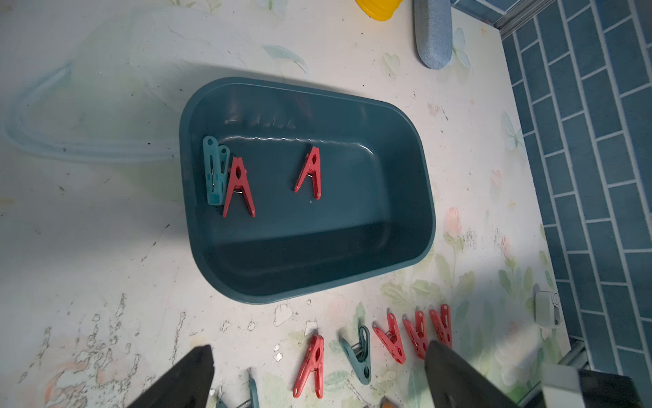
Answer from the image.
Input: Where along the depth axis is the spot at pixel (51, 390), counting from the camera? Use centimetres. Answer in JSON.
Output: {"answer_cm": 15.9}
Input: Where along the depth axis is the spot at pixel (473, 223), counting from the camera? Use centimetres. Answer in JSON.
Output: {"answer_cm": 40.4}
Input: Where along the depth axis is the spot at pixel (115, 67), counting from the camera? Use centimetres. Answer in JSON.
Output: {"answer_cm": 20.1}
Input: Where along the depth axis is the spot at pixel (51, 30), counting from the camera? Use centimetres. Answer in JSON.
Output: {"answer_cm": 18.6}
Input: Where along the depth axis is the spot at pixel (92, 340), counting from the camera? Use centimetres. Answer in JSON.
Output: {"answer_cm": 17.1}
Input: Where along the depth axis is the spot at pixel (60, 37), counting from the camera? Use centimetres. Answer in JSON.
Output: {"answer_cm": 18.7}
